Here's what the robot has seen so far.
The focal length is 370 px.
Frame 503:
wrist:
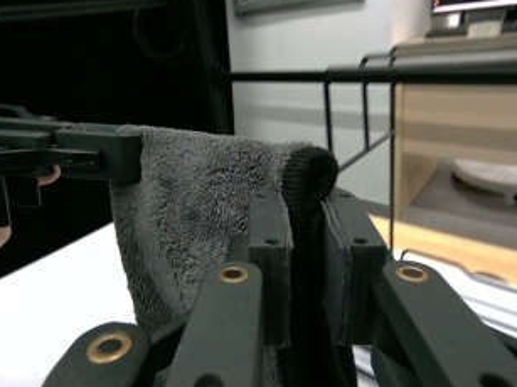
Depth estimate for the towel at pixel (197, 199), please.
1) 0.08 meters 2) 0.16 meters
2
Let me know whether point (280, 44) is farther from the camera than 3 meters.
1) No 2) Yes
1
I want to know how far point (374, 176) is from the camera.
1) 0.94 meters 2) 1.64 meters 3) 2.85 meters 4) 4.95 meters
2
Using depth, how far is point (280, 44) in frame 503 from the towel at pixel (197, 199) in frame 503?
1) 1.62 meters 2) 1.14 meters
1
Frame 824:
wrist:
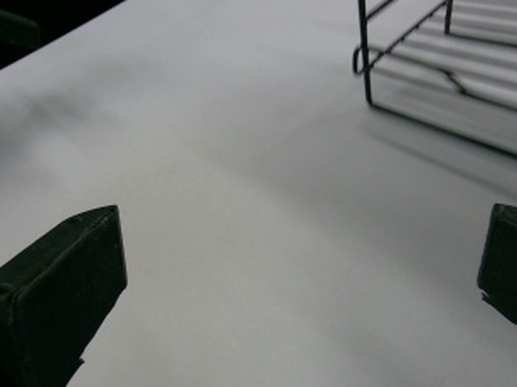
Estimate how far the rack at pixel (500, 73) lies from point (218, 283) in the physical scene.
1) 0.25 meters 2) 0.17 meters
1
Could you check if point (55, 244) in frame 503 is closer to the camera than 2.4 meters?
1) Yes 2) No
1
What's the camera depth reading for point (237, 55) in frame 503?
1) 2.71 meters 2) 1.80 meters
2
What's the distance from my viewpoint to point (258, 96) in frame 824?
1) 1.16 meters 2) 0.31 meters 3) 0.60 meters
2
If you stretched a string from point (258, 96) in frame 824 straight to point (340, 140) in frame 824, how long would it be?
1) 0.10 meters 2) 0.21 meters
1
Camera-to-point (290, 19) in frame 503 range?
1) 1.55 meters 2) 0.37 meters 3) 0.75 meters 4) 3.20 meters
1
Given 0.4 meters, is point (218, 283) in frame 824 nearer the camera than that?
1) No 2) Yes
2
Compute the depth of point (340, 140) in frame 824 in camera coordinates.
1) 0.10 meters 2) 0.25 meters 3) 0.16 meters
2
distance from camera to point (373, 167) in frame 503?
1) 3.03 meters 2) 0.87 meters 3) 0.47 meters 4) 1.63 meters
4
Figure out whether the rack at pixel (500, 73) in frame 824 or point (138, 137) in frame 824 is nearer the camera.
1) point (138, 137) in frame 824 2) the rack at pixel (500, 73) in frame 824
2
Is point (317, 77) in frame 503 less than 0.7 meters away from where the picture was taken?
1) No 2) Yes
1
